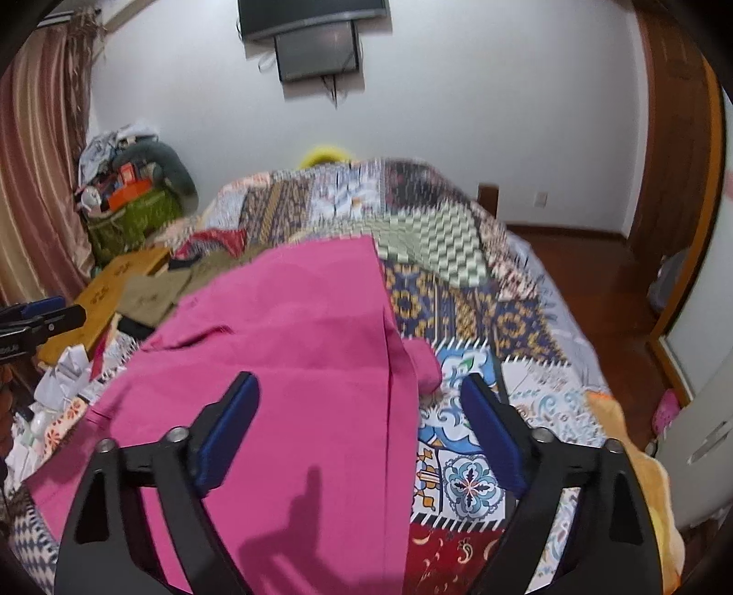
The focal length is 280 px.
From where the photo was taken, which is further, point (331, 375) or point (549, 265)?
point (549, 265)

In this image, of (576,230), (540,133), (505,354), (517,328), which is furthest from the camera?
(576,230)

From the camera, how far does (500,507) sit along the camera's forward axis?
0.16m

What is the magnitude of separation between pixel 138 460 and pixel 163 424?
14.6cm

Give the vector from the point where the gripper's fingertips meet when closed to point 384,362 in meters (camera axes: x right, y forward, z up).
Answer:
(0.018, 0.081, -0.008)

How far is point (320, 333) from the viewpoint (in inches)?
9.04

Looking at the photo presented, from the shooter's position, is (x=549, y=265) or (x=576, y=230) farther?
(x=576, y=230)

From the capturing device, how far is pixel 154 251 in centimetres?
74.1

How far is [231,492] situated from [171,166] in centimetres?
175.9

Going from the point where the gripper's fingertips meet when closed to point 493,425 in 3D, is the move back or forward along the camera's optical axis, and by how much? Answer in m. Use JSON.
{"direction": "back", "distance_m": 0.052}

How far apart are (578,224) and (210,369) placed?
6.918 ft

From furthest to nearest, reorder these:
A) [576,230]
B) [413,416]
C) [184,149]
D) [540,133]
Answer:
[576,230] → [184,149] → [540,133] → [413,416]

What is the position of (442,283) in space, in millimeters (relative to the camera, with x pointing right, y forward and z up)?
(113, 372, 28)

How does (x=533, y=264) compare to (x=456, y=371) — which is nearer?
(x=456, y=371)

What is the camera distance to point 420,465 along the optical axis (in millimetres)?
181

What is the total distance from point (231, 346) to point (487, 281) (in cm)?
34.1

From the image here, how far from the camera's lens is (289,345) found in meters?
0.23

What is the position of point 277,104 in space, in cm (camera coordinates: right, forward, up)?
(-42.1, 115.9, 103.3)

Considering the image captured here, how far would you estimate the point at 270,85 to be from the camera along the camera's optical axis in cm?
108.9

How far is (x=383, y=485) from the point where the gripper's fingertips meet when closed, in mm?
83

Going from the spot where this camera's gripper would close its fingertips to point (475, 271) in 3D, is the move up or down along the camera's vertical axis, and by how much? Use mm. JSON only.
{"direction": "up", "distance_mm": 85}

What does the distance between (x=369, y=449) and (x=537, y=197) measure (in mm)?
1774

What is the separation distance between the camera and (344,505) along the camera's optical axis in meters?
0.14

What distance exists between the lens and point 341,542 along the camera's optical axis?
11.7 centimetres

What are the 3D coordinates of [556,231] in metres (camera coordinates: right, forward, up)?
(1.295, 1.483, 0.471)

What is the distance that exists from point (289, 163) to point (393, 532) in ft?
5.21

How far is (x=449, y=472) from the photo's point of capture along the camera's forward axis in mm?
188
